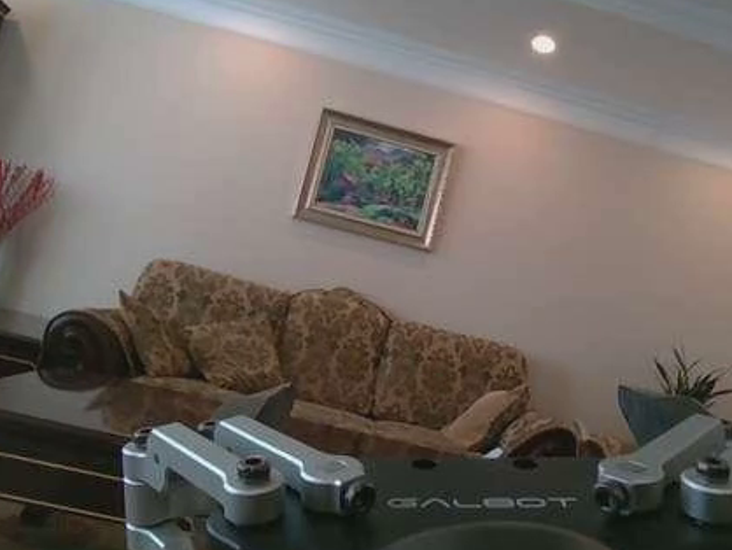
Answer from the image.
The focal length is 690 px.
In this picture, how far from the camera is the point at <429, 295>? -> 390 cm
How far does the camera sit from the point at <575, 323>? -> 392 cm
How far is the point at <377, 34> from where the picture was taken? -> 391 cm
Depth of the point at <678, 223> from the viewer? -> 399 cm
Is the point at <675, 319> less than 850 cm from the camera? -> yes
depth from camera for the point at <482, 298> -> 391 cm
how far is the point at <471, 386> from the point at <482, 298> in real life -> 59 cm
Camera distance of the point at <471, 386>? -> 353 cm
